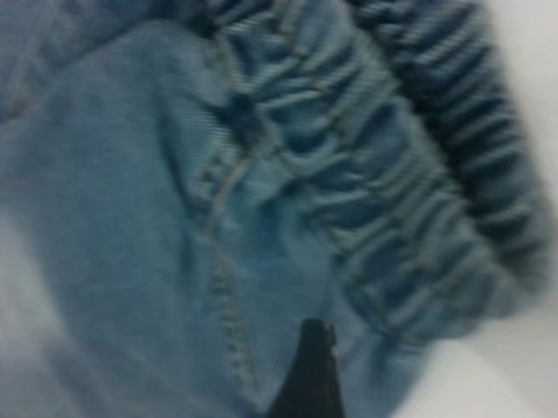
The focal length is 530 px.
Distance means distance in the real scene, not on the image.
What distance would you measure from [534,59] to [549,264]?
2.27 inches

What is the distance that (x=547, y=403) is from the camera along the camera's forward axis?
15.9cm

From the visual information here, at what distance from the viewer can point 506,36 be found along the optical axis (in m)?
0.143

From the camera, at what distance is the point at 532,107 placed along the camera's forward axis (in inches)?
5.67

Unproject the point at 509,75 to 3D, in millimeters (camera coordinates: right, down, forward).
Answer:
(64, -38, 146)

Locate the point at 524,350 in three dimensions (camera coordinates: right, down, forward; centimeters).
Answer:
(7.6, 4.2, 16.3)

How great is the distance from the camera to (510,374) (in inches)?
6.50

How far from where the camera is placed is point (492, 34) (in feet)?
0.479

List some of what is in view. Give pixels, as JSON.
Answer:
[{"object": "ruched band", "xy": [391, 184]}]

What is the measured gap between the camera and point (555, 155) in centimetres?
14.1

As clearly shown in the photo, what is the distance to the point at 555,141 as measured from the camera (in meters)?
0.140

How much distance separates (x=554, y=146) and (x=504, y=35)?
0.107 feet

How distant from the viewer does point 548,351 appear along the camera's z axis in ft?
0.520
